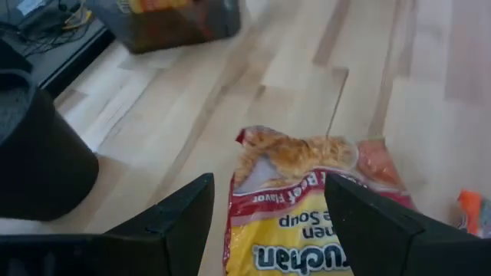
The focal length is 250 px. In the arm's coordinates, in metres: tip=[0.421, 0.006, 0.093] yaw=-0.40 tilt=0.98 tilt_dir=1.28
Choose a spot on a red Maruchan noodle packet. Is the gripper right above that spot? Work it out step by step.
Red Maruchan noodle packet: at (281, 241)
Where the gripper would land: (278, 220)
Error right in the picture ~ 0.001 m
Error up in the picture ~ -0.013 m
Picture right, in the arm's axes = (cos(yaw), sin(yaw)) = (cos(-0.40), sin(-0.40)) = (0.921, -0.389)
Picture up, in the arm's axes = (-sin(yaw), cos(yaw)) = (0.389, 0.921)
Move = error right * picture right + error up * picture up = 0.001 * (0.921, -0.389) + (-0.013) * (0.389, 0.921) = (-0.004, -0.012) m
Goal = tip + move = (0.421, 0.006) + (-0.004, -0.012) = (0.417, -0.006) m
Length of the move = sqrt((-0.004)**2 + (-0.012)**2) = 0.013 m
Lined up (within 0.02 m)? 0.013 < 0.02, so yes
